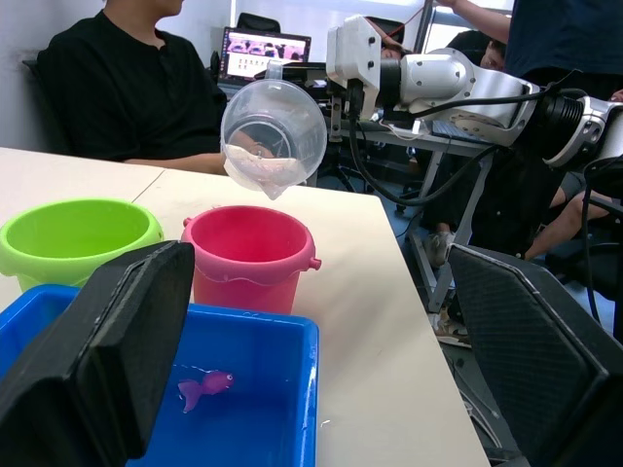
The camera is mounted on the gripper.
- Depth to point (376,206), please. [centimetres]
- 66.3cm
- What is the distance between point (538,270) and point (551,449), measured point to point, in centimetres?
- 3.2cm
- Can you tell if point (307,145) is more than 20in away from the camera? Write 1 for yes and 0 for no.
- 0
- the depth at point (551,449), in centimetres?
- 6.4cm
